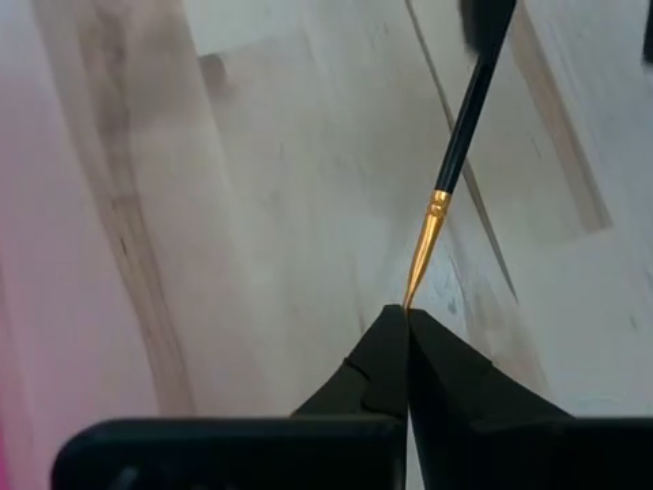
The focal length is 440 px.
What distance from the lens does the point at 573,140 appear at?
0.160 metres

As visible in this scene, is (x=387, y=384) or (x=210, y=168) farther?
(x=210, y=168)

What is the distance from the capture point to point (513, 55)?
168 millimetres

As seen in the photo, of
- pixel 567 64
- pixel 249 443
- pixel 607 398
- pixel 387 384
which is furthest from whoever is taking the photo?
pixel 567 64

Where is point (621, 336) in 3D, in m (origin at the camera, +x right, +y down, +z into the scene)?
(0.105, 0.033, 0.147)

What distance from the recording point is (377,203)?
0.532 ft

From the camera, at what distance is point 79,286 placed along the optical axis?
6.55 inches

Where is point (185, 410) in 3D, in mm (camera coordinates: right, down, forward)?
(-48, 57, 156)

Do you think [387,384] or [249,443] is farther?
[387,384]

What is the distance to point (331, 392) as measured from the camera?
6.5 centimetres

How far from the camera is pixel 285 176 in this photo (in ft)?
0.548

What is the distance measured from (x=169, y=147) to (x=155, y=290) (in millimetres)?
54

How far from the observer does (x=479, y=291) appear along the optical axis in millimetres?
154

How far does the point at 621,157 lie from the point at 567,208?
0.030m

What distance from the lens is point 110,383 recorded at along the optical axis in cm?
15.9

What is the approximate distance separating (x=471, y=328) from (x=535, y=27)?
4.80 inches

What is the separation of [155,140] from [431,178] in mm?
106

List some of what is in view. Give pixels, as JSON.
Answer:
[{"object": "thin paintbrush", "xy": [472, 97]}, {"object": "gold ferrule", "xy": [429, 238]}]
